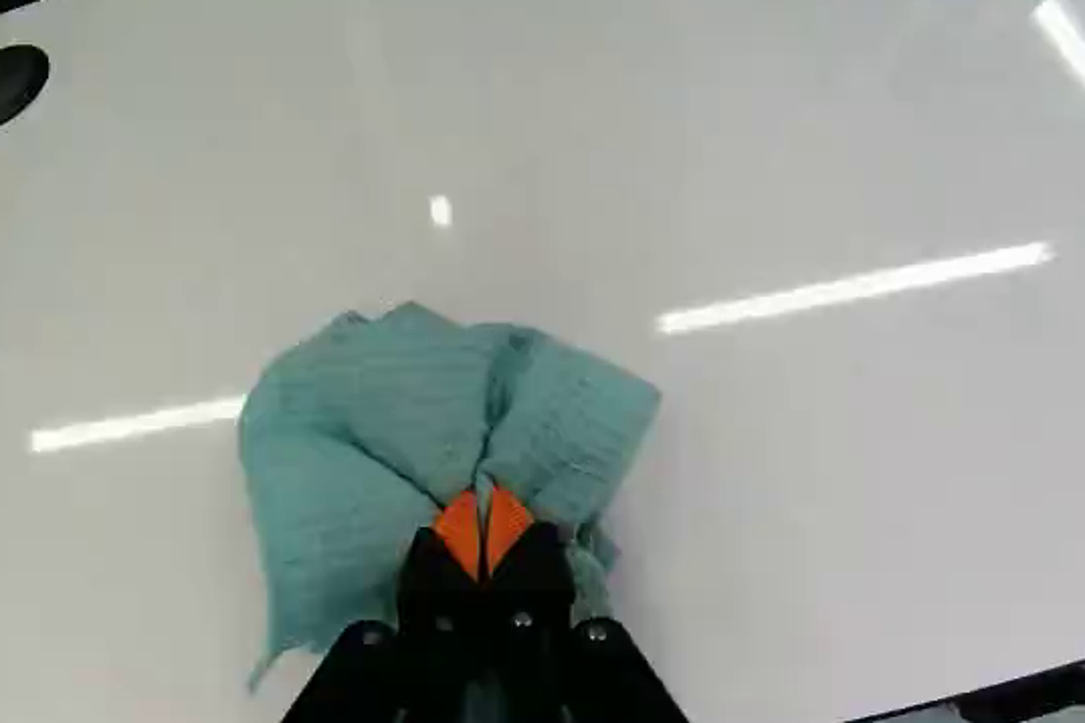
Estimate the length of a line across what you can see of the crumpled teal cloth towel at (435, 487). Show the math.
Physical span ≈ 14.0 cm
Edge pixels: (250, 497), (623, 478)
Apparent span = √((623 - 250)² + (497 - 478)²) = 373 px
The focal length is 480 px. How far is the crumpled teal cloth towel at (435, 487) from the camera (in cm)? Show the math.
Distance = focal length · physical span / apparent span = 480 · 14.0 / 373 = 18.0 cm
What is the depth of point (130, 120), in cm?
31.3
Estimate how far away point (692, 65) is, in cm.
28.1
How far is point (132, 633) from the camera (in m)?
0.21
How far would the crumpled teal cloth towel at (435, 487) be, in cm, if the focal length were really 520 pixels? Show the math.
Distance = focal length · physical span / apparent span = 520 · 14.0 / 373 = 19.5 cm
